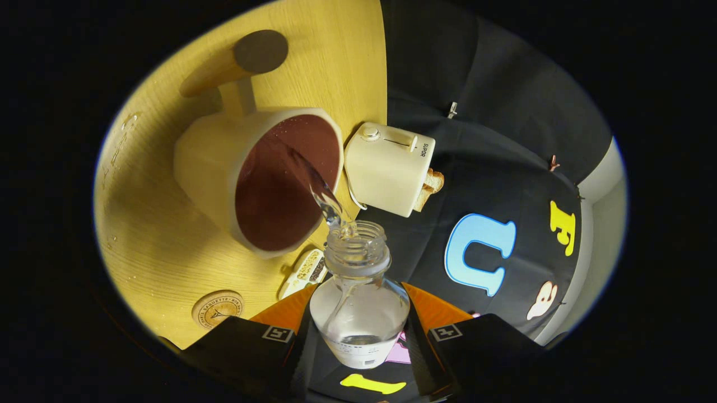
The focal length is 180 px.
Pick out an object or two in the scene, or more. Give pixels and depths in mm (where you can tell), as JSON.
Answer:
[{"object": "cup", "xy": [263, 179]}, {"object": "coaster", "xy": [217, 309]}, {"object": "bottle", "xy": [358, 305], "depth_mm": 91}, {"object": "table", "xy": [151, 245]}]

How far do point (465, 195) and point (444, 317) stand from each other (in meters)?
0.673

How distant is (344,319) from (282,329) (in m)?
0.037

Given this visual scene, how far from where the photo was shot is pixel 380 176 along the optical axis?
1.122 feet

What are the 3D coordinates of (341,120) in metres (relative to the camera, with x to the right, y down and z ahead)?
(-0.038, -0.187, 0.298)

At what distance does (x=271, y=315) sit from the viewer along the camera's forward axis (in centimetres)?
8.3

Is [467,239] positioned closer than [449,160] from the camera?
Yes

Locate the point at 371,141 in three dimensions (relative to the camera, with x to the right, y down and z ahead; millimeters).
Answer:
(17, -145, 325)

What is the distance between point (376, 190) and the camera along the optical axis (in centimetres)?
39.6

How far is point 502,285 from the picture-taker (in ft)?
1.538

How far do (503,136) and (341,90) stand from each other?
0.927 m

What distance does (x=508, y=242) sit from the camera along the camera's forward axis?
1.742 feet

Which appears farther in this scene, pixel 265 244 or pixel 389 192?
pixel 389 192

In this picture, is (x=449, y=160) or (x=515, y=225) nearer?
(x=515, y=225)

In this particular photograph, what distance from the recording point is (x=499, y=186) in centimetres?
63.8

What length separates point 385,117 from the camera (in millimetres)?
559

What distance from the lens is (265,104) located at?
13.4 cm
